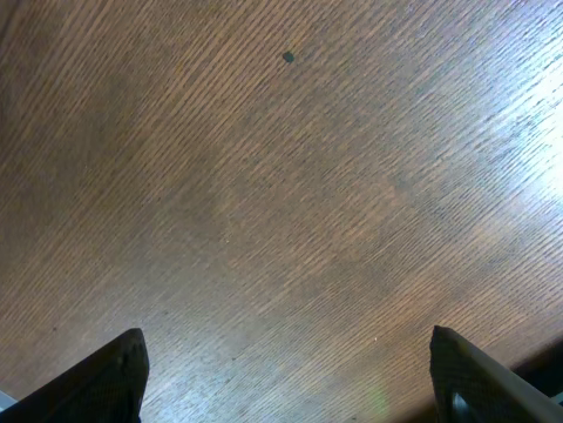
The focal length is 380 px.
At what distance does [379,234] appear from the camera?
194mm

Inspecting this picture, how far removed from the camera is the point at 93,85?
174 mm

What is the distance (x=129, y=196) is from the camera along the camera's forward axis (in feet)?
0.64

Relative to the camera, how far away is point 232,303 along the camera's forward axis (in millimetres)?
217

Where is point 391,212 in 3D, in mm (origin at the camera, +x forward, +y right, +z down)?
(189, 55, 0)

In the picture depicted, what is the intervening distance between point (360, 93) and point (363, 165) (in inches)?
1.30

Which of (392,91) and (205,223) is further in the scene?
(205,223)

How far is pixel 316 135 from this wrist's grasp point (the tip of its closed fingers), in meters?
0.11

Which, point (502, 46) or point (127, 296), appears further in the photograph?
point (127, 296)

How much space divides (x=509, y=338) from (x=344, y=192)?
0.431 ft

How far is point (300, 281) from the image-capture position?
0.21 m

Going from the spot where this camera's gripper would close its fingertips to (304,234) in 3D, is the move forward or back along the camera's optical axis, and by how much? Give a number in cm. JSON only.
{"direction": "forward", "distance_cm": 10.2}

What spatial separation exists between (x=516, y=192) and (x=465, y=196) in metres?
0.02

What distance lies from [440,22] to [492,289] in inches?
5.39

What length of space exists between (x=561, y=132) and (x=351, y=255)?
0.11 meters

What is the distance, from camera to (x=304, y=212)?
19.2cm

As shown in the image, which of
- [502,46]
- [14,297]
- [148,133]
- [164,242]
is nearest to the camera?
[502,46]

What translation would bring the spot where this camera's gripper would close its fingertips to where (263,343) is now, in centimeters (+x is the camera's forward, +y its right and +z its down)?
(13.3, -1.0, 4.4)

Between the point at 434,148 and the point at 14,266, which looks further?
the point at 14,266

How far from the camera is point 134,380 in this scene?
0.09 metres

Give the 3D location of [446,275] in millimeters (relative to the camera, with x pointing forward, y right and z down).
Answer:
(201, 87, 34)

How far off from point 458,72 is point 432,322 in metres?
0.13

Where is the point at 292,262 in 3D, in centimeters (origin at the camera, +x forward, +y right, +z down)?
(20.4, 0.6, 2.7)

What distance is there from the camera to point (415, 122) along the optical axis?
0.17m

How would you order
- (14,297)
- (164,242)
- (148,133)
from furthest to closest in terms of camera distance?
1. (14,297)
2. (164,242)
3. (148,133)

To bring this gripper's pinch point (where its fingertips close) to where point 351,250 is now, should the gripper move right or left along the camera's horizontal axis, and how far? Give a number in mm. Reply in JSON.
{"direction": "right", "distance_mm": 37}

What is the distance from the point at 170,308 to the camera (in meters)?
0.22
